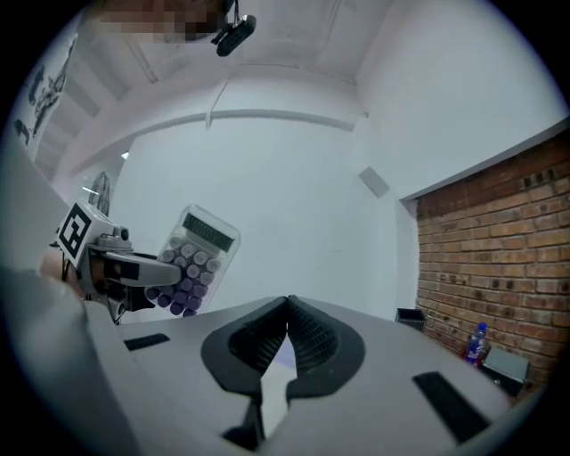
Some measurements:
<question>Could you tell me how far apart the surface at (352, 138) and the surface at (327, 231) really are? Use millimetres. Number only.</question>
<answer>964</answer>
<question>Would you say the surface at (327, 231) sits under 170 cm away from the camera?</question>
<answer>Yes</answer>
